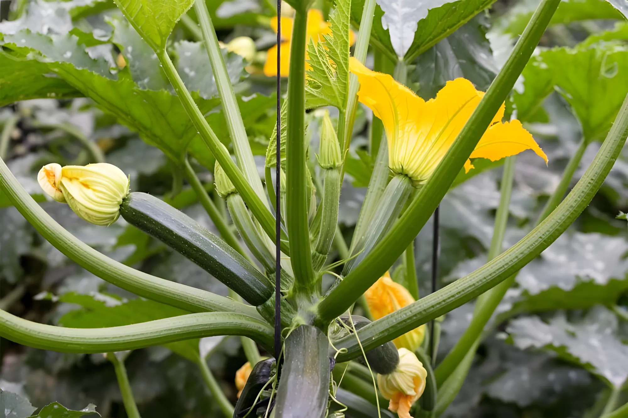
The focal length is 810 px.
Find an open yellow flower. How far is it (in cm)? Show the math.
Pixel: (434, 123)
Edges: (360, 100), (547, 158)
Size in pixels = √((547 − 360)² + (158 − 100)²) = 196 px
Physical size ≈ 16.2 cm
Distance = focal length × physical size ÷ size in pixels = 810 × 16.2 ÷ 196 = 66.9 cm
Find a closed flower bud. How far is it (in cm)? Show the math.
Pixel: (87, 189)
Edges: (37, 175), (121, 199)
Size in pixels = √((121 − 37)² + (199 − 175)²) = 87 px
Physical size ≈ 7.0 cm
Distance = focal length × physical size ÷ size in pixels = 810 × 7.0 ÷ 87 = 65.2 cm
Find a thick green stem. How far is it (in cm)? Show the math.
Pixel: (297, 164)
Edges: (295, 11), (300, 292)
Size in pixels = √((300 − 295)² + (292 − 11)²) = 281 px
Physical size ≈ 20.5 cm
Distance = focal length × physical size ÷ size in pixels = 810 × 20.5 ÷ 281 = 59.1 cm
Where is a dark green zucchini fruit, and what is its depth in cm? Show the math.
Pixel: (196, 244)
Edges: (126, 197), (272, 295)
Size in pixels = √((272 − 126)² + (295 − 197)²) = 176 px
Physical size ≈ 14.5 cm
Distance = focal length × physical size ÷ size in pixels = 810 × 14.5 ÷ 176 = 66.7 cm
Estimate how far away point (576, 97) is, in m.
0.988
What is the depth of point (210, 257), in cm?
66.7
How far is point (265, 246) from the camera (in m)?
0.688
